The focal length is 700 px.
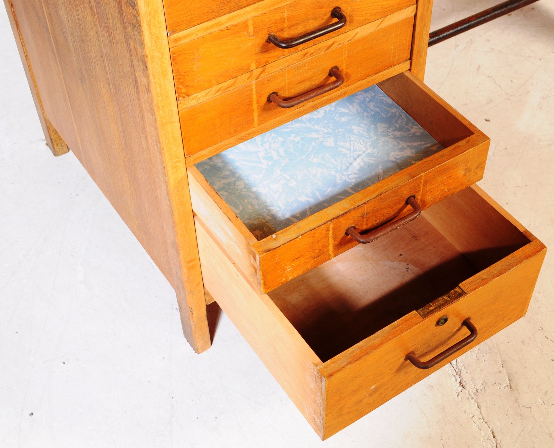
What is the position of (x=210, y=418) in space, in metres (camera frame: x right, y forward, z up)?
(-0.13, 1.39, -0.38)

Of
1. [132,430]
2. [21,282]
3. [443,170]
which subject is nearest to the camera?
[443,170]

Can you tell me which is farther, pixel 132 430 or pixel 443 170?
pixel 132 430

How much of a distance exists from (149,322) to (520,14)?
5.10ft

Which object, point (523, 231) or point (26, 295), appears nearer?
point (523, 231)

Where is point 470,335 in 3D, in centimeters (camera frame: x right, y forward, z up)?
(32, 116, -18)

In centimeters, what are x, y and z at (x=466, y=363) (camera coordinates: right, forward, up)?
(39, 145, -29)

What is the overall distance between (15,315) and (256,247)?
79cm

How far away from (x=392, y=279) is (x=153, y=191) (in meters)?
0.53

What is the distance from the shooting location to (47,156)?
1.89 m

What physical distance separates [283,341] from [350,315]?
290 millimetres

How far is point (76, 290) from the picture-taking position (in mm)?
1595

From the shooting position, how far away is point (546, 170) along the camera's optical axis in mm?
1807

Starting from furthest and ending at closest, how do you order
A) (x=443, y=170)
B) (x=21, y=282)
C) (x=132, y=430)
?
(x=21, y=282) > (x=132, y=430) > (x=443, y=170)

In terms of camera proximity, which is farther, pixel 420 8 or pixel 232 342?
pixel 232 342

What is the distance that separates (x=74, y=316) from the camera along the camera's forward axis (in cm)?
155

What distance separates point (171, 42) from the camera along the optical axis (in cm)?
96

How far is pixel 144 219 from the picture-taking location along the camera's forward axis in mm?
1362

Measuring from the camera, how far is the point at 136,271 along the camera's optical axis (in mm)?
1635

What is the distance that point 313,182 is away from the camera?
127cm

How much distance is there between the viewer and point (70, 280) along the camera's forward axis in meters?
1.62

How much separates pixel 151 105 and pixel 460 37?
144cm

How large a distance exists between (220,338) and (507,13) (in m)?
1.15
